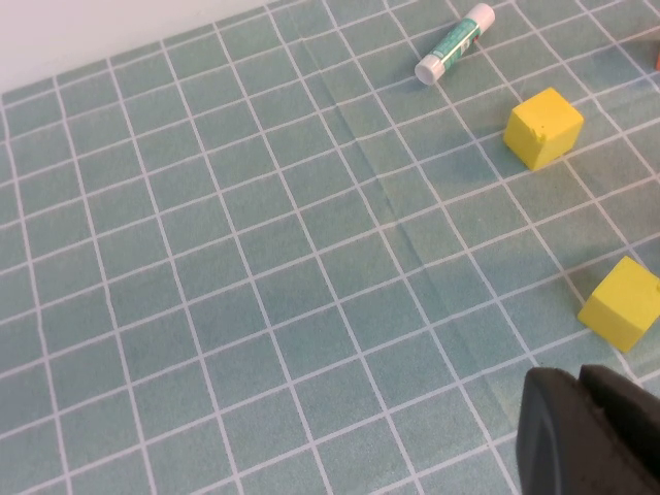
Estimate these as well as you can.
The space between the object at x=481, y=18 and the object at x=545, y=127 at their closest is 7.4 cm.
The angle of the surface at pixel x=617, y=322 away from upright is 1°.
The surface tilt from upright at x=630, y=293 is 89°.
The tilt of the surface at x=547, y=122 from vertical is 87°.
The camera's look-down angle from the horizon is 60°.
